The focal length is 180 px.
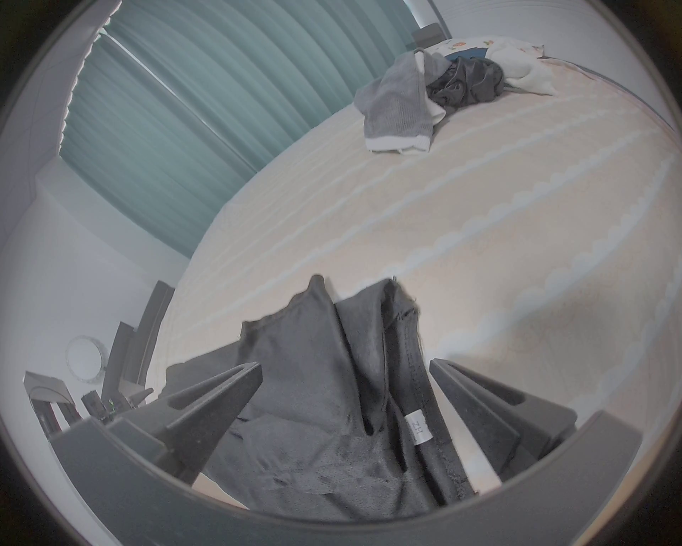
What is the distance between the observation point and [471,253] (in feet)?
0.42

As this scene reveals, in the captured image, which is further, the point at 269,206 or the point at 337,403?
the point at 269,206

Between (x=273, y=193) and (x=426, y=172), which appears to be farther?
(x=273, y=193)

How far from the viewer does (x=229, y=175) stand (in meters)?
1.38

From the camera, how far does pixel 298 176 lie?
45.8 centimetres

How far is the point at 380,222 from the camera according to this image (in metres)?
0.20

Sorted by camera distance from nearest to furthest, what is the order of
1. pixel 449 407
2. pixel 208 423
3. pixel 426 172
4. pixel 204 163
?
1. pixel 208 423
2. pixel 449 407
3. pixel 426 172
4. pixel 204 163

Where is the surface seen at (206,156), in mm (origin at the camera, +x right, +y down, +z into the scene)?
(-1143, -990, 1193)

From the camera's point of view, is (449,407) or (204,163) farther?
(204,163)

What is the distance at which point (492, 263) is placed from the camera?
0.11m

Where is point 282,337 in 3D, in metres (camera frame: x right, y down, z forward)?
(-0.063, 0.069, 0.189)

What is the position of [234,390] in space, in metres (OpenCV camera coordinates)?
(-0.047, 0.052, 0.066)

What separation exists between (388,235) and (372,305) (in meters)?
0.08

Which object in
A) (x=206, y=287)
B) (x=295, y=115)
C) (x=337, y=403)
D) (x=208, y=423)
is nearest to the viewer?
(x=208, y=423)

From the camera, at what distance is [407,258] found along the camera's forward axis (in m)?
0.16

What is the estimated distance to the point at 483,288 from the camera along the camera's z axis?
11.0cm

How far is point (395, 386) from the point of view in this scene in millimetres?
108

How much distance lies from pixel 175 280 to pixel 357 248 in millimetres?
2649

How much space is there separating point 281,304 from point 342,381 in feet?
0.43

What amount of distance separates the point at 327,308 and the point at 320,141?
64.5 centimetres

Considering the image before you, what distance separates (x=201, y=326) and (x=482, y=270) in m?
0.51

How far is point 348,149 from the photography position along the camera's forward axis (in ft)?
1.21

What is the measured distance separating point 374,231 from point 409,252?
0.05 metres
